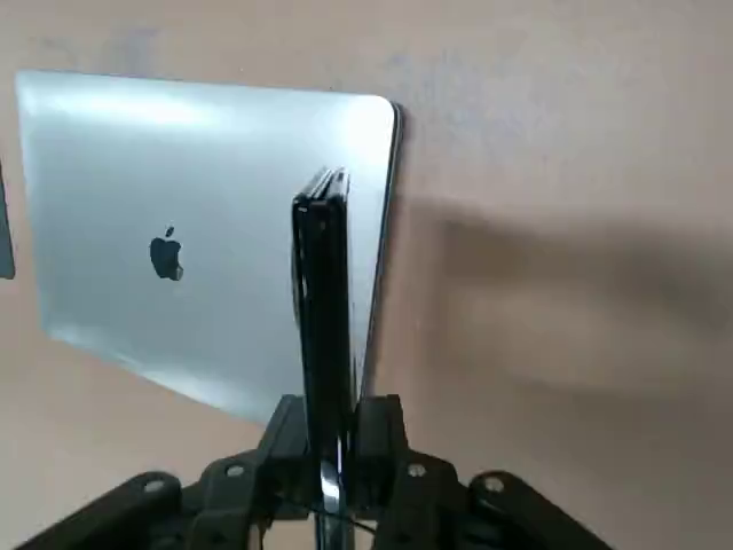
Operator: Which of the laptop at pixel [173, 218] and the model phone at pixel [323, 297] is at the front, depth-wise?
Robot: The model phone
Operator: From the camera, how far is the surface at [48, 57]? (Unit: centimetres)
Robot: 31.5 centimeters
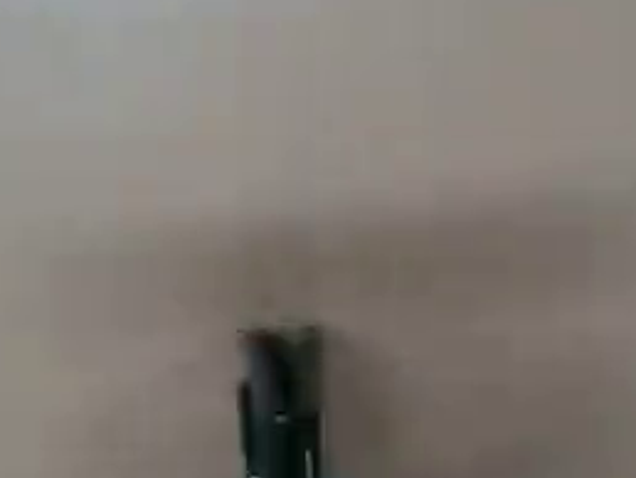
Operator: From the camera, how far is the surface at [580, 6]? (Unit: centimetres)
Robot: 26.0 centimeters
